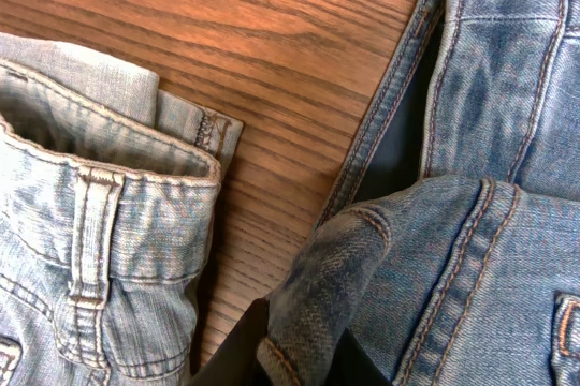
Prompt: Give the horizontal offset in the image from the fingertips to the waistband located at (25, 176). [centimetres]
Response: 8.2 cm to the left.

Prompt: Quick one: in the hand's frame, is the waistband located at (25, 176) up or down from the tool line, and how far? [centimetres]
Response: 3.0 cm up.

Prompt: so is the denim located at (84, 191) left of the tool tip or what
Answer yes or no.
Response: Yes.

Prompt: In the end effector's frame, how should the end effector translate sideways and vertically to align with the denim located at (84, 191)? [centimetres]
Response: 6.3 cm to the left and 2.7 cm up.

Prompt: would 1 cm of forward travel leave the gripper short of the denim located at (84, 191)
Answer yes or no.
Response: Yes.

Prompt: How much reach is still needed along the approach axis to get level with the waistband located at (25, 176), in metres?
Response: 0.027 m.

